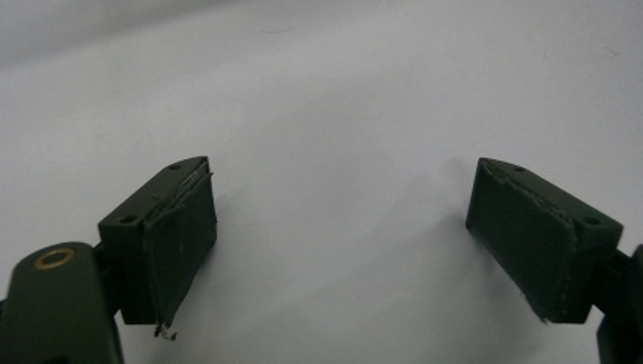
**Question:** Find the real distance, not the image one, between the table at pixel x=341, y=91 and pixel x=307, y=229.
**Answer:** 5.8 cm

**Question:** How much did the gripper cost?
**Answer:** Can't tell from the photo.

**Question:** how much behind pixel x=617, y=304 is the table at pixel x=341, y=91
**Answer:** 7.0 cm

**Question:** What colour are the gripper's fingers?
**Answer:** The gripper's fingers are a very dark green, close to black.

**Question:** i need the depth for pixel x=307, y=229
**Answer:** 10.5 cm

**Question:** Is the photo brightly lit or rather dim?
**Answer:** It is rather dim, with soft shadows on the surface.

